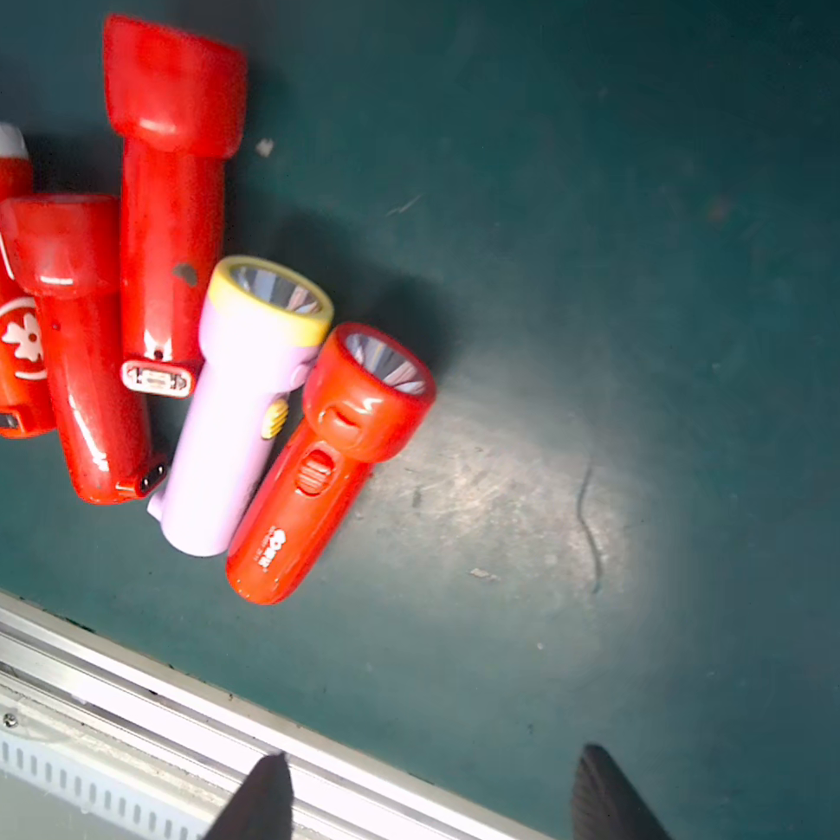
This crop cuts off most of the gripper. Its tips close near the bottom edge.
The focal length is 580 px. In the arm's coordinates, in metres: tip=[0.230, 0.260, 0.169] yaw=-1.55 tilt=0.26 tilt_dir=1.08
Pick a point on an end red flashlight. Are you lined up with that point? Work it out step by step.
End red flashlight: pixel (61, 233)
Where the gripper would land: (513, 468)
Offset right in the image ~ -0.163 m
Offset up in the image ~ 0.085 m
Image right, in the arm's axes = (cos(yaw), sin(yaw)) = (cos(-1.55), sin(-1.55)) = (0.021, -1.000)
Image up, in the arm's axes = (-sin(yaw), cos(yaw)) = (1.000, 0.021)
Move = offset right * image right + offset up * image up = -0.163 * (0.021, -1.000) + 0.085 * (1.000, 0.021) = (0.082, 0.165) m
Goal = tip + move = (0.230, 0.260) + (0.082, 0.165) = (0.312, 0.425) m
Distance to move = sqrt(0.082**2 + 0.165**2) = 0.184 m
Lined up (within 0.02 m)? 0.184 >= 0.02, so no
